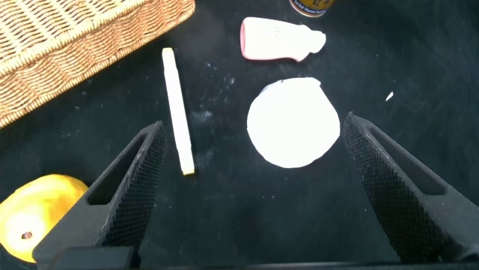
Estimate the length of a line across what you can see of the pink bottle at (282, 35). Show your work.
Real span: about 4.9 cm
Edge pixels: (282, 58), (283, 22)
Apparent span = sqrt((283 - 282)^2 + (58 - 22)^2) = 36 px
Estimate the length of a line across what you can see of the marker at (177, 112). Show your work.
Real span: about 15.3 cm
Edge pixels: (166, 47), (189, 174)
Apparent span = sqrt((189 - 166)^2 + (174 - 47)^2) = 129 px
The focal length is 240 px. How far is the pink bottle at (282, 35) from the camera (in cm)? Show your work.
Distance from the camera = focal length * real span / apparent span = 240 * 4.9 / 36 = 32.7 cm
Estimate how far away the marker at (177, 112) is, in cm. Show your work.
Distance from the camera = focal length * real span / apparent span = 240 * 15.3 / 129 = 28.5 cm
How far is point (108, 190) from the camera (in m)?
0.080
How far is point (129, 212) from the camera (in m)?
0.080
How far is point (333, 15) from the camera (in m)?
0.376
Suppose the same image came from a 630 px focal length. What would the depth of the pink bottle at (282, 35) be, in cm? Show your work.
Distance from the camera = focal length * real span / apparent span = 630 * 4.9 / 36 = 85.8 cm
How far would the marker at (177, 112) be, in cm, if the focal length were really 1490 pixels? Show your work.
Distance from the camera = focal length * real span / apparent span = 1490 * 15.3 / 129 = 176.7 cm
